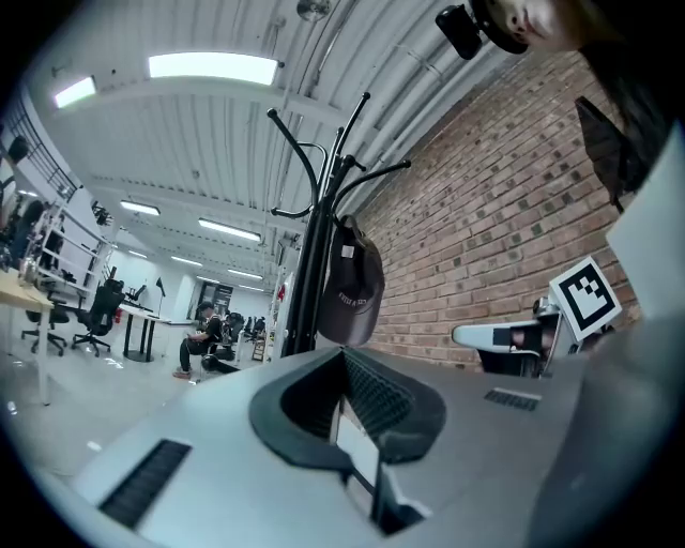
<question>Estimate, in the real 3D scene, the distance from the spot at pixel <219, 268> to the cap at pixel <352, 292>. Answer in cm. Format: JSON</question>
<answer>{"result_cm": 442.4}</answer>
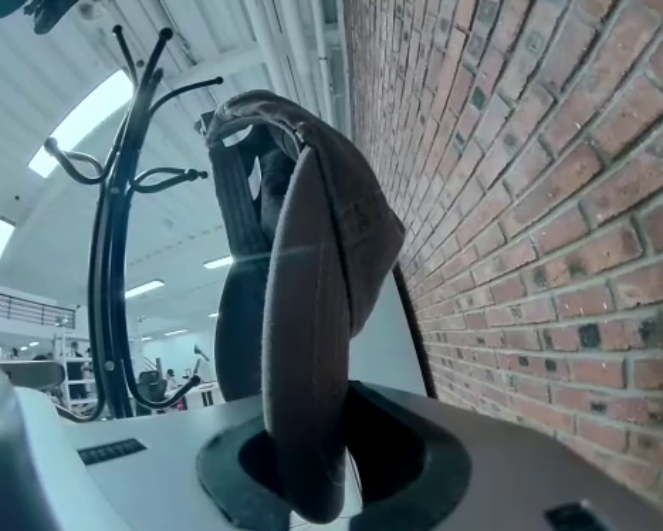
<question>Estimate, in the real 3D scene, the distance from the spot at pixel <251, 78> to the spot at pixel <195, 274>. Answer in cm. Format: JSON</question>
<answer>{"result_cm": 317.9}</answer>
